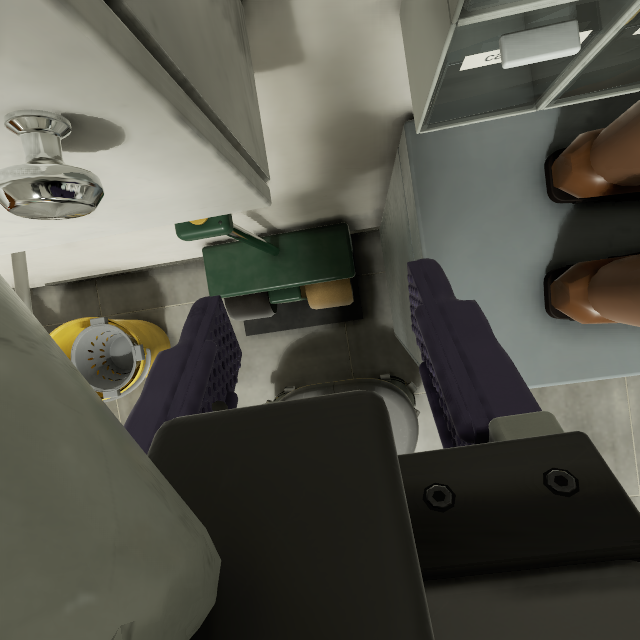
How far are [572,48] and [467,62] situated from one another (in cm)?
5.5

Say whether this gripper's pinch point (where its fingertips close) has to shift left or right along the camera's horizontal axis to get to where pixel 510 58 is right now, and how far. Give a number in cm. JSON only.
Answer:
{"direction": "right", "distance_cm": 10.3}

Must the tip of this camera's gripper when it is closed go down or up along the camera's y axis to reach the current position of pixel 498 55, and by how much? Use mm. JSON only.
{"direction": "up", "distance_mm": 152}

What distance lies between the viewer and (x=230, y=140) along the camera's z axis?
240mm

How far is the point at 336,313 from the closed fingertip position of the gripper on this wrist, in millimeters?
1404

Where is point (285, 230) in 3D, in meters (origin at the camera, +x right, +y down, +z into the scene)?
(-0.104, -0.269, 1.291)

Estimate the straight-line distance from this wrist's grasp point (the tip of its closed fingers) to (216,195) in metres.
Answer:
0.152

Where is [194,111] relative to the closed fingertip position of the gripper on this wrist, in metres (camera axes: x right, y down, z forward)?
(-0.052, -0.084, 0.021)

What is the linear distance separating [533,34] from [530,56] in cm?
1.1

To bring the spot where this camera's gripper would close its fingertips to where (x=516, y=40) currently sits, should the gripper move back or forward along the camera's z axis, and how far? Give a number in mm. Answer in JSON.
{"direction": "forward", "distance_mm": 72}

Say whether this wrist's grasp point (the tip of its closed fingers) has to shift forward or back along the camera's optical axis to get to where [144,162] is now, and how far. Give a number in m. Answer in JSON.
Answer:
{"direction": "forward", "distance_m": 0.043}

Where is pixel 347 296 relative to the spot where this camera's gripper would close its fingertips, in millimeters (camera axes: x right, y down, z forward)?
(85, -69, 1168)

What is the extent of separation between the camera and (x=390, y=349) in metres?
1.568

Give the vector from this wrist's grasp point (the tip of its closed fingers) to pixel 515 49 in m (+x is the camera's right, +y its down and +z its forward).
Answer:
(0.105, -0.142, 0.072)

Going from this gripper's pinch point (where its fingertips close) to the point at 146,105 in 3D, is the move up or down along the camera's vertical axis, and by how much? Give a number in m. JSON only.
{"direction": "up", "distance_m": 0.071}

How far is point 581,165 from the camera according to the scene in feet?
1.546

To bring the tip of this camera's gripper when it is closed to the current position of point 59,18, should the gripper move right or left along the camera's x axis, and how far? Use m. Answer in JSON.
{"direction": "left", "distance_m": 0.062}

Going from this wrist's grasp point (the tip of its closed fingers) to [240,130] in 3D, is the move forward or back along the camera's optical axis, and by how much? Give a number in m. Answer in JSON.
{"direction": "forward", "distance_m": 0.094}

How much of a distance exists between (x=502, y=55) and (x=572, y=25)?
0.121 feet

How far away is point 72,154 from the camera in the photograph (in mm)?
180
